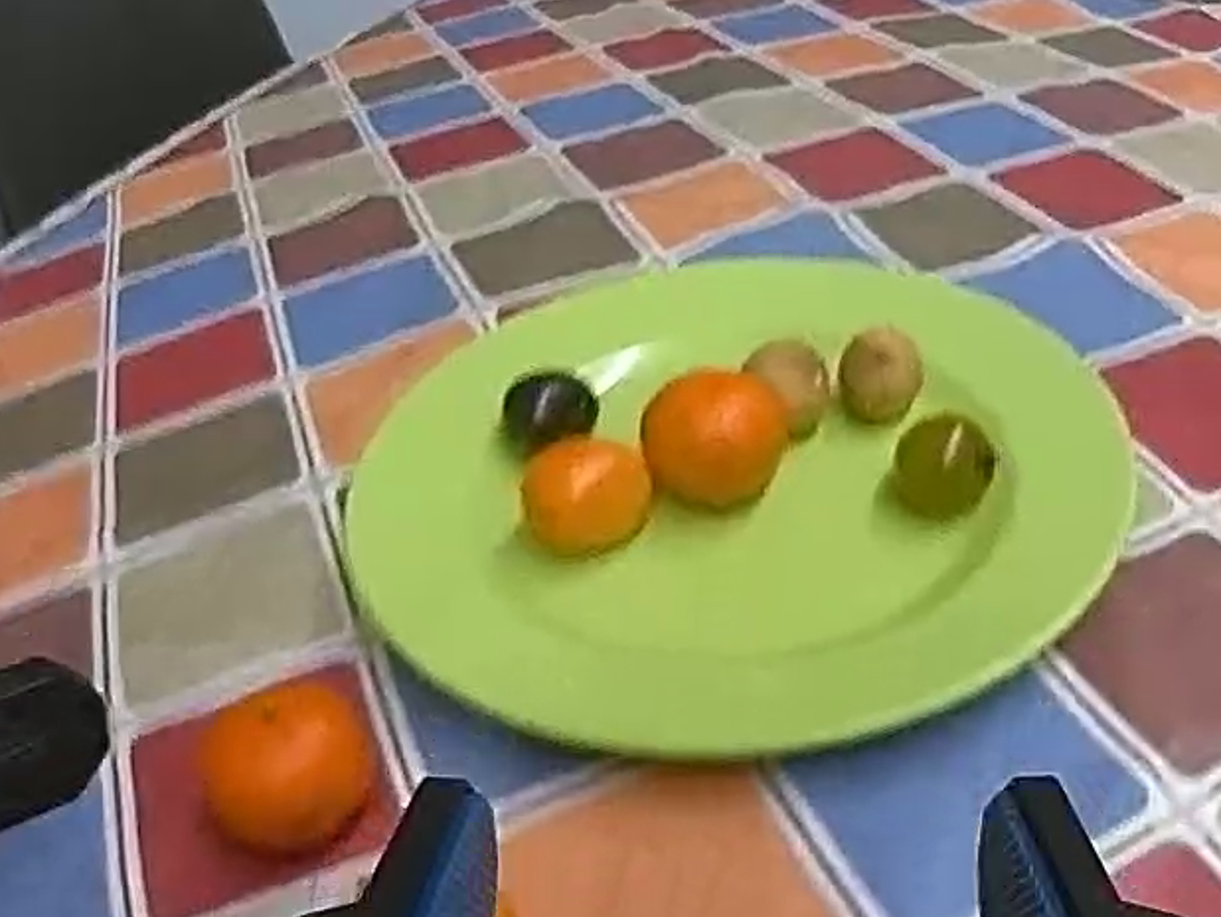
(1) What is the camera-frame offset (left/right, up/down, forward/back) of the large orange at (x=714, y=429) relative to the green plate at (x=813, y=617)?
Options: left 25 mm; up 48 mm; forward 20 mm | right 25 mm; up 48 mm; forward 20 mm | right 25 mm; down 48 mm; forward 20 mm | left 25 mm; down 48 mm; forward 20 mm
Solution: left 25 mm; up 48 mm; forward 20 mm
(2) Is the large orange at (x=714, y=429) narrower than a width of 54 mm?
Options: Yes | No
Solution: Yes
